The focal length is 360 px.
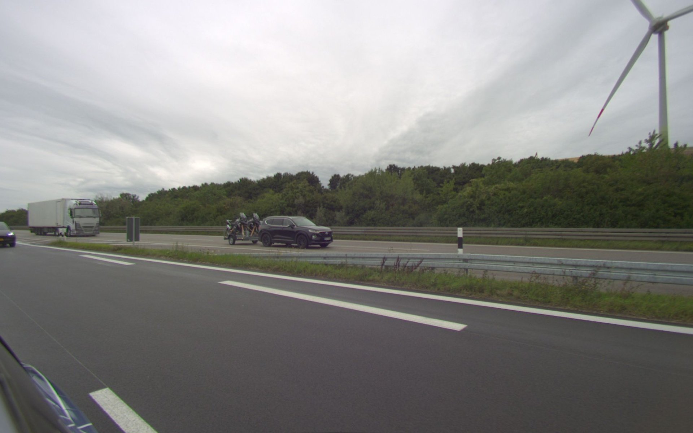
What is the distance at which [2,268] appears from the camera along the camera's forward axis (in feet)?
40.7

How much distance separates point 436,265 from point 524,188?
17.6m

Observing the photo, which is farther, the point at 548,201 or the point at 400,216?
the point at 400,216

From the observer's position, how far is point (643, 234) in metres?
16.2

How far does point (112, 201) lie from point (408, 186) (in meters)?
56.2

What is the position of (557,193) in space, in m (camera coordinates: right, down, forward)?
(13.29, -1.29, 22.13)

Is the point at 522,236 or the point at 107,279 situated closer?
the point at 107,279

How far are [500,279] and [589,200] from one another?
53.9ft

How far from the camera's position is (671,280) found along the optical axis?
558cm

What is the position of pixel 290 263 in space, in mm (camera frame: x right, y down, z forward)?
(-1509, 1401, 10710)

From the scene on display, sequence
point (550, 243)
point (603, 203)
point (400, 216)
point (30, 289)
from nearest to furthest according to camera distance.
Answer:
point (30, 289), point (550, 243), point (603, 203), point (400, 216)

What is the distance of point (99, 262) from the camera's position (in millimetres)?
13592

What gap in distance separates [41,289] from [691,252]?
21.8 metres

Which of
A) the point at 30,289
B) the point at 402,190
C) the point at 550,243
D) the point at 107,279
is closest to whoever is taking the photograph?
the point at 30,289

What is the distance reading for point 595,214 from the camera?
19.4 m

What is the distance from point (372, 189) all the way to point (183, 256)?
22.6 m

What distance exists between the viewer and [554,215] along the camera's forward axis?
20.8m

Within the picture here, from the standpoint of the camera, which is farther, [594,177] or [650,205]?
[594,177]

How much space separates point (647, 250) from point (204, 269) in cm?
1753

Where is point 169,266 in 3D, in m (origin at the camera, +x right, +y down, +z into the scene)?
(-5.85, 1.69, 12.27)

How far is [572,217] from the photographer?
2010 centimetres

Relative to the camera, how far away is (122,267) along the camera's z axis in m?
12.1

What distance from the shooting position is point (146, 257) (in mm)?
15341
